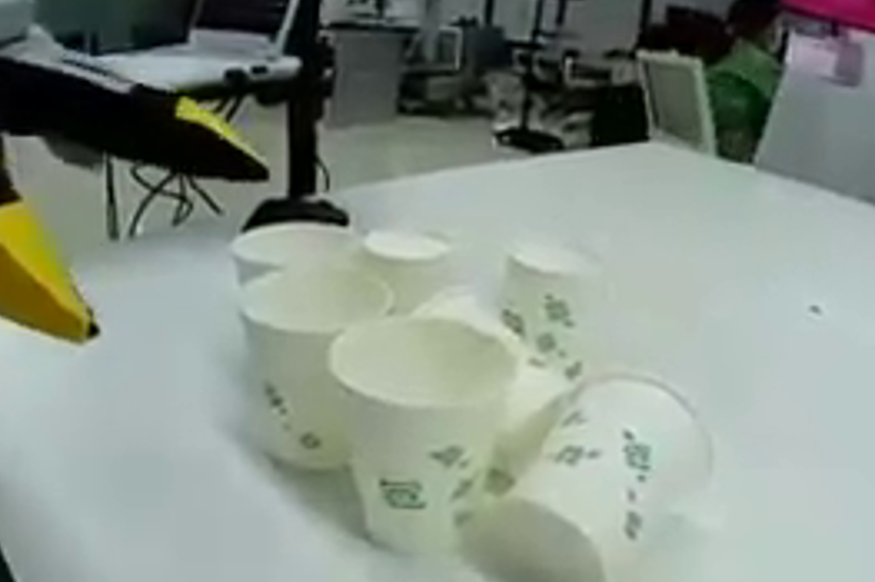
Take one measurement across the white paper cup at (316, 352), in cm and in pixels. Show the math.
Physical size: about 9.9 cm
Edges: (316, 267), (316, 467)
Size in the image = 467 - 267 = 200 px
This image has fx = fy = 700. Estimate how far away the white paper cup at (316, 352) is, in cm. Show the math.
Distance from the camera = focal length * physical size / size in the image = 700 * 9.9 / 200 = 34.6 cm
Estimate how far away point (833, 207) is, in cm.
105.7
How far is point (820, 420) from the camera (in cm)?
43.0
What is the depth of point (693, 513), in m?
0.33
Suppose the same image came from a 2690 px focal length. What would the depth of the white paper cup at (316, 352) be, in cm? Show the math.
Distance from the camera = focal length * physical size / size in the image = 2690 * 9.9 / 200 = 133.2 cm
